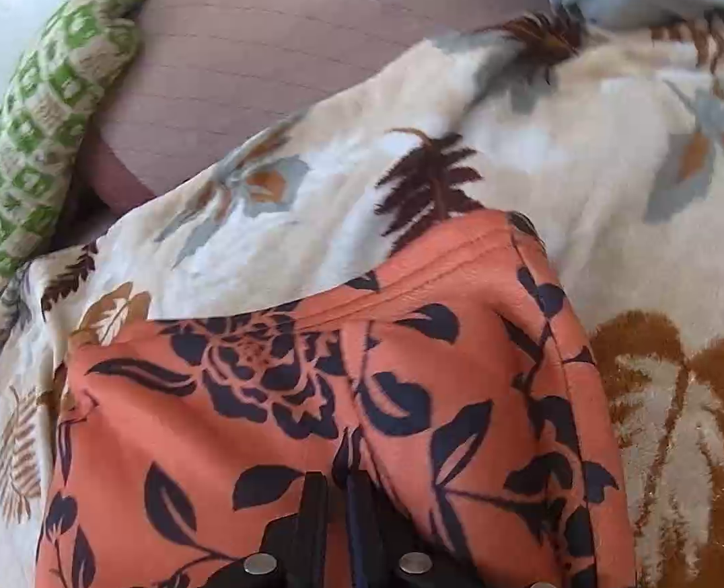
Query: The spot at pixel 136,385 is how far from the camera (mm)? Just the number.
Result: 142
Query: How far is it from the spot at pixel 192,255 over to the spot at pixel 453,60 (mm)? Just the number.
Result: 220
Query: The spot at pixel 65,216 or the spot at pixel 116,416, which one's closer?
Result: spot at pixel 116,416
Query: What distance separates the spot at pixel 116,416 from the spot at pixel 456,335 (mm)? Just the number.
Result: 129
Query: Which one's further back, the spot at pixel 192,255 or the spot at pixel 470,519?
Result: spot at pixel 192,255
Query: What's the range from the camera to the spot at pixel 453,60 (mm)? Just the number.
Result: 209
